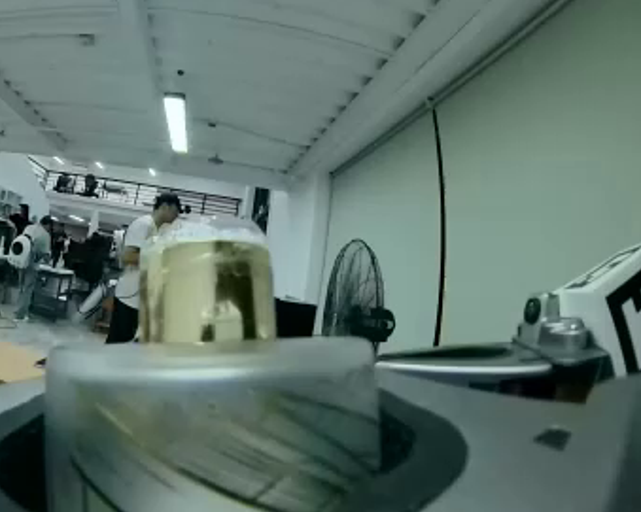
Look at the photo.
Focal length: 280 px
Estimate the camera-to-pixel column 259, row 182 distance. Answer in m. 4.71
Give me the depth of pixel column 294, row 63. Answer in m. 2.22
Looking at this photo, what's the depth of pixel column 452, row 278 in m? 2.02
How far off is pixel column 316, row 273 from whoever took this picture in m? 3.86
